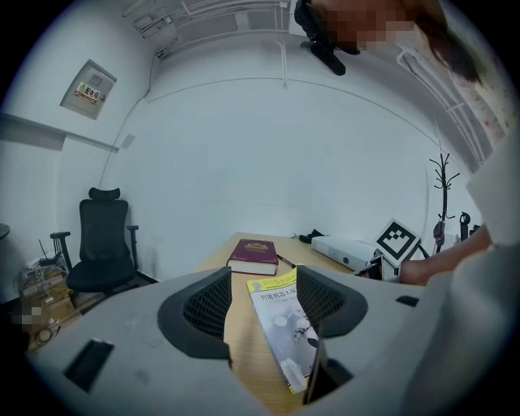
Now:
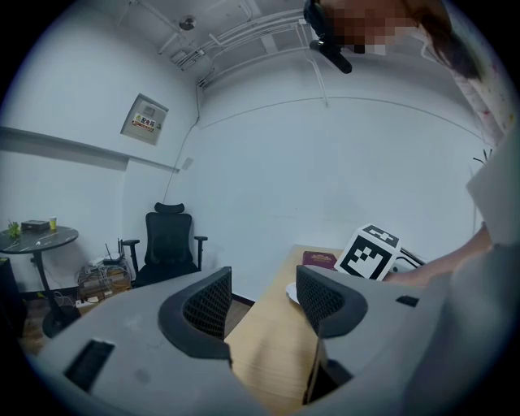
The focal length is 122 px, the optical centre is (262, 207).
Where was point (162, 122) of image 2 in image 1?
[108, 93]
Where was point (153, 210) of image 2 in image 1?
[87, 196]
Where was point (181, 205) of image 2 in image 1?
[117, 191]
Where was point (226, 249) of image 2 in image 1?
[165, 240]
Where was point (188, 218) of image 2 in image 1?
[124, 206]
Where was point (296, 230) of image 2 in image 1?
[239, 216]
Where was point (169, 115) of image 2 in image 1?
[116, 86]
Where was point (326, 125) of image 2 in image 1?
[280, 106]
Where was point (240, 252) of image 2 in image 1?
[180, 242]
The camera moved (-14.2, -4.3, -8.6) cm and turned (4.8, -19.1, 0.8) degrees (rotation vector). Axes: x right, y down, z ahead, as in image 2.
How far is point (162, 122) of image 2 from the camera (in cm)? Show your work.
In image 1: (108, 93)
Lens distortion: too large to triangulate
Depth ≈ 108.1 cm
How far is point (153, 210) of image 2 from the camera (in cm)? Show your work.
In image 1: (87, 196)
Lens distortion: too large to triangulate
Depth ≈ 116.9 cm
